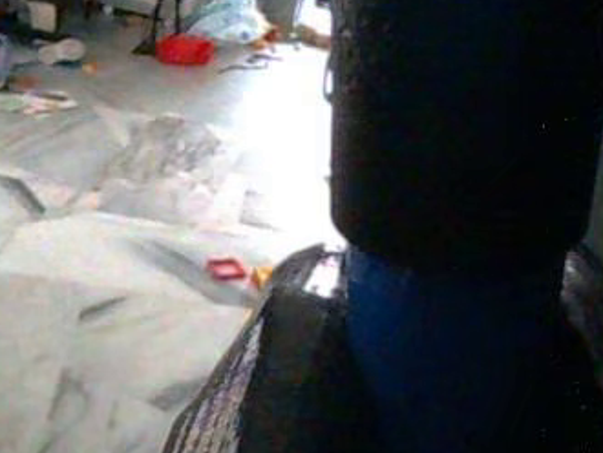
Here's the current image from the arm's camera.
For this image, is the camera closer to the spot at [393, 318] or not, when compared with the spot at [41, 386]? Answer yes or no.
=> yes
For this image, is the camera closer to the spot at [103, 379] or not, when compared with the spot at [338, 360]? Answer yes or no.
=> no
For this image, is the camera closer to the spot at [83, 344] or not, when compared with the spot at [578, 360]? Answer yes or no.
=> no
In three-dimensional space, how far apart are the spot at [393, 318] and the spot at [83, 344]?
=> 126.1 centimetres
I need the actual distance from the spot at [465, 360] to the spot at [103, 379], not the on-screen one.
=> 119.8 centimetres
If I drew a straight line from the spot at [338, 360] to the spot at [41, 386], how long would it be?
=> 118.2 centimetres
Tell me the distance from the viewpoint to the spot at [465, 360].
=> 6.3 centimetres
